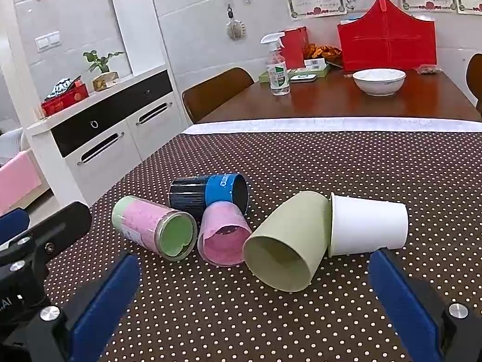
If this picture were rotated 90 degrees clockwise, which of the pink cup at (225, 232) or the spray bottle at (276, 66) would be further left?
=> The pink cup
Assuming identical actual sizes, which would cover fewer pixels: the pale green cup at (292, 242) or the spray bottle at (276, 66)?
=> The spray bottle
